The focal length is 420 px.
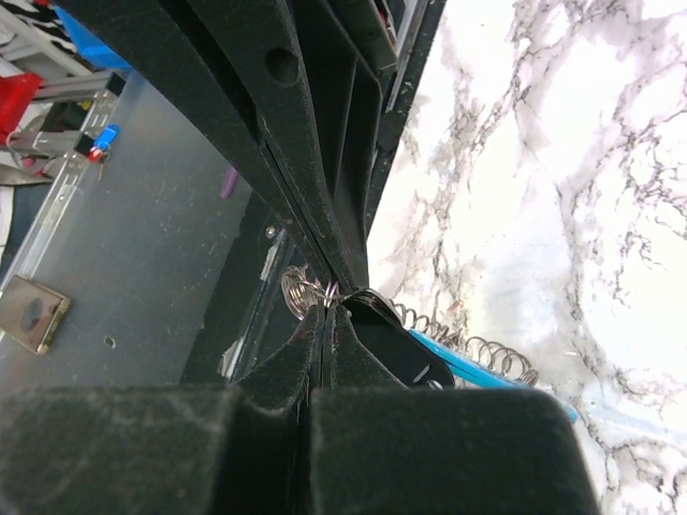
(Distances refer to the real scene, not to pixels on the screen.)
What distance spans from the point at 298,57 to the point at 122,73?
739mm

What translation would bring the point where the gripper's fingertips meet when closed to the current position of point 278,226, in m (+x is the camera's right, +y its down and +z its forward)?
(-0.062, -0.053, 0.274)

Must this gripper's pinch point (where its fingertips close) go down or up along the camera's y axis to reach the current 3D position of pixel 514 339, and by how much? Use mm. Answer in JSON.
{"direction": "down", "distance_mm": 35}

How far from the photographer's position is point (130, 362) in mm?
459

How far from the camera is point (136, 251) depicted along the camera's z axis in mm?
523

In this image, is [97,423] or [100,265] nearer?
[97,423]

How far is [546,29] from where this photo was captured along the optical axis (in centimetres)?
35.9

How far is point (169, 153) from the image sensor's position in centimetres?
56.4

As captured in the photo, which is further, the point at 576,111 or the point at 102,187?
the point at 102,187

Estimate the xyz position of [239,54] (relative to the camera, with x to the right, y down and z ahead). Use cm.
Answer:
(-2.5, -4.9, 9.9)

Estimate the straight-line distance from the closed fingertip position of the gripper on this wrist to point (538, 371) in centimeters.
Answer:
19.0

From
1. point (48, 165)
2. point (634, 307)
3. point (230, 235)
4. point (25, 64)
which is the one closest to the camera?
point (634, 307)

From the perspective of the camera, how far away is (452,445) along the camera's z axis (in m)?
0.031

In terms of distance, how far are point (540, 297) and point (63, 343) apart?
55.5 centimetres

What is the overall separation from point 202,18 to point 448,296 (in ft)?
0.870

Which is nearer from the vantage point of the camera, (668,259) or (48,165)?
(668,259)

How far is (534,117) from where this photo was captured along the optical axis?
0.337 m

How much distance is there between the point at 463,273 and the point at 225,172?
308 mm

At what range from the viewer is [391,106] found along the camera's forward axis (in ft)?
1.366

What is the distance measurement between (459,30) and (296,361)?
413mm

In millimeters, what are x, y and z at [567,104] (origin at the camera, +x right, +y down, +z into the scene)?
(173, -122, 327)

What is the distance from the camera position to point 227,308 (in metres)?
0.419

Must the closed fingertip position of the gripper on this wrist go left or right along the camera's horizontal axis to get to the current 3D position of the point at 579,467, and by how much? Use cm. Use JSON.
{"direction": "right", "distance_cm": 2.3}

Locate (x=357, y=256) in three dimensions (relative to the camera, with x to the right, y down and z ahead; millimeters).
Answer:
(4, -1, 149)

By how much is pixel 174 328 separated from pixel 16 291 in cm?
34.4

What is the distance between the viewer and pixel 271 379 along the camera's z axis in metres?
0.084

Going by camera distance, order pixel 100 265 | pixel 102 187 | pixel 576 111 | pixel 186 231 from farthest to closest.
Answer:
pixel 102 187, pixel 100 265, pixel 186 231, pixel 576 111
